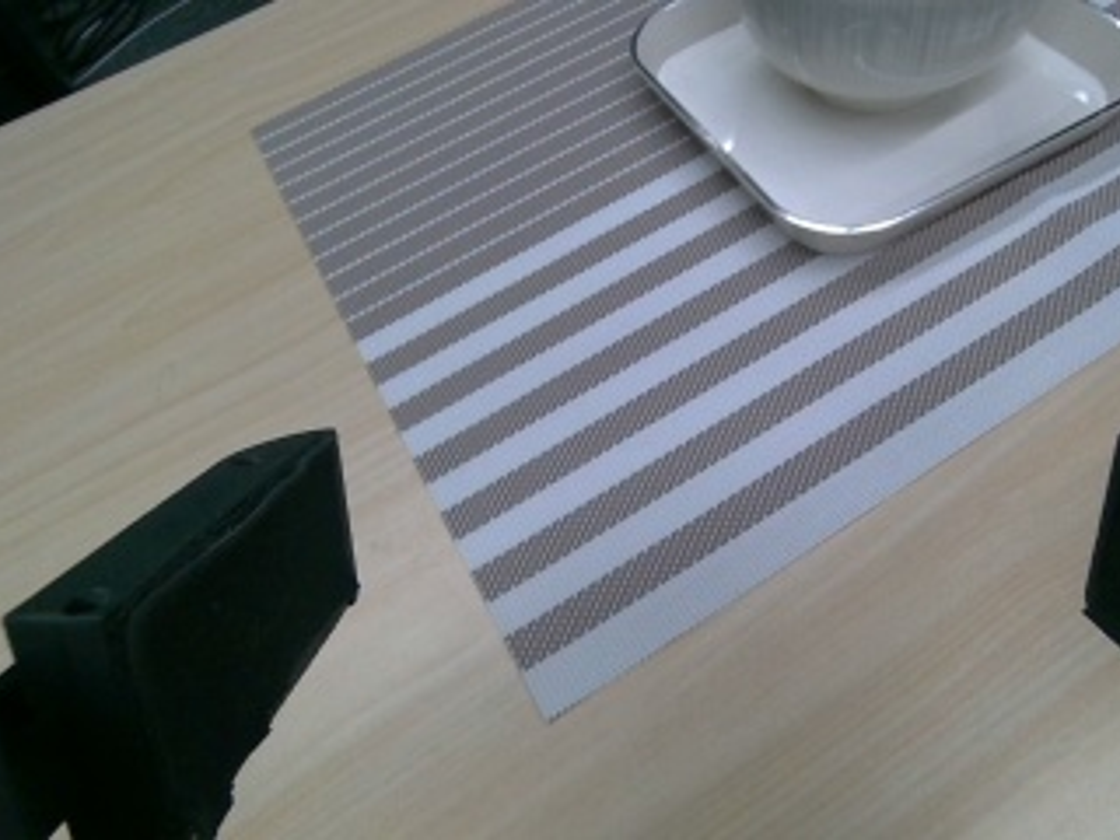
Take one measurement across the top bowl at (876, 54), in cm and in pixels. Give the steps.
Physical size ~ 7.7 cm
Opposite edges: (764, 54), (1002, 54)
Size in pixels = 1002 - 764 = 238 px
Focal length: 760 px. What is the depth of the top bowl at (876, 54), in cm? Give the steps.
Depth = focal length * physical size / size in pixels = 760 * 7.7 / 238 = 24.6 cm
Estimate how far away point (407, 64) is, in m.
0.35
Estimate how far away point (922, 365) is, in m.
0.23
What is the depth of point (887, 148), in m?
0.28
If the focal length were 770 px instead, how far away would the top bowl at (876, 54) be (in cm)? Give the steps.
Depth = focal length * physical size / size in pixels = 770 * 7.7 / 238 = 24.9 cm
